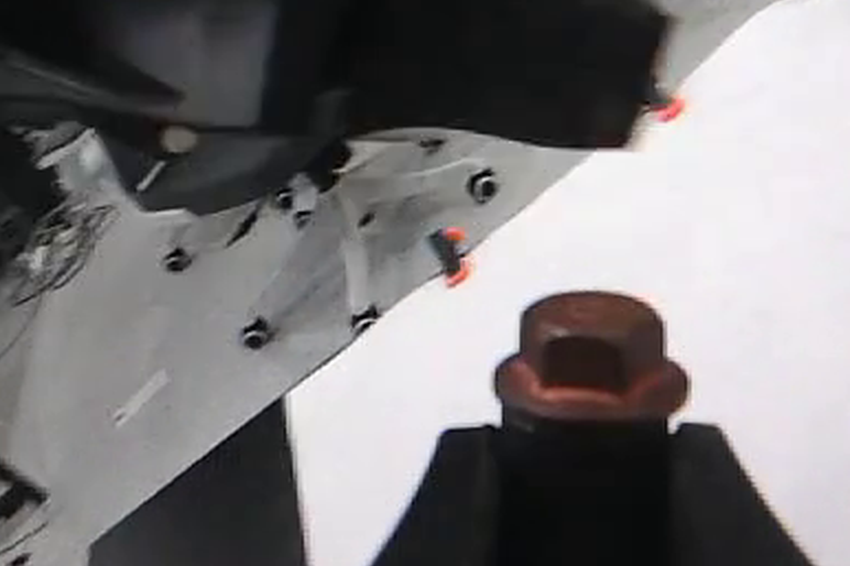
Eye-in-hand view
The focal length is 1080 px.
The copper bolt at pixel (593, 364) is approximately 0.6 inches in width.
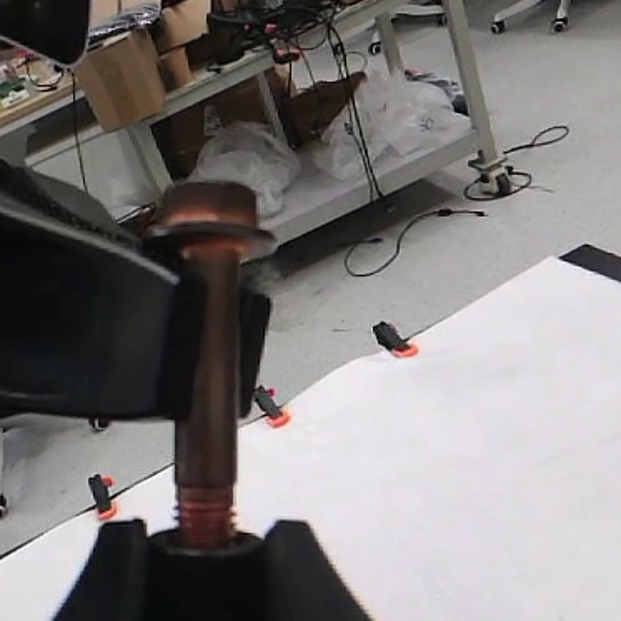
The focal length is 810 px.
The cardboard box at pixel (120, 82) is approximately 8.2 inches in width.
